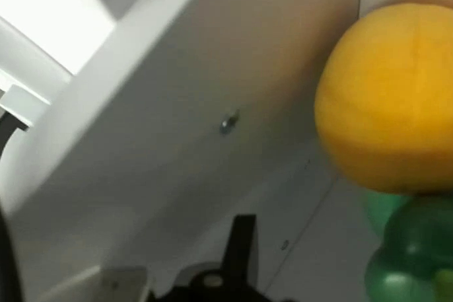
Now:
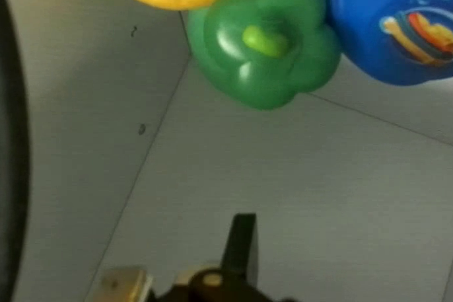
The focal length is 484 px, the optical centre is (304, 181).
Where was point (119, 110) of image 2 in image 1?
[274, 235]
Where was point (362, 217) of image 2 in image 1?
out of view
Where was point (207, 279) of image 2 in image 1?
on the gripper
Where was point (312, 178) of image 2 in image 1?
out of view
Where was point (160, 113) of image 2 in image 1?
[305, 229]
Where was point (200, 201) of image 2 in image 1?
out of view
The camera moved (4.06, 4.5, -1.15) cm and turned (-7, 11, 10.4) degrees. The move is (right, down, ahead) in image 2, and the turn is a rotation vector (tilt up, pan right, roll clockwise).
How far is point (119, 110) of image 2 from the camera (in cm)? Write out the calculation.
Match in image 1: (274, 235)
Lens distortion: small
Without the rotation = (274, 235) rotated by (7, -11, -10.4) degrees = (185, 190)
Disparity in y = 190 - 110 = 80 px
Pixels from centre = 190 - 181 = 9 px
Depth = (focal length · move down - pixels from centre · move ahead) / disparity = (484 · 4.5 - 9 · (-1.15)) / 80 = (2178 - (-10.35)) / 80 = 2188.35 / 80 = 27.4 cm
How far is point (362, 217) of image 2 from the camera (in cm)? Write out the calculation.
Match in image 1: out of view, so can't triangulate
Estimated depth ≈ 33.7 cm
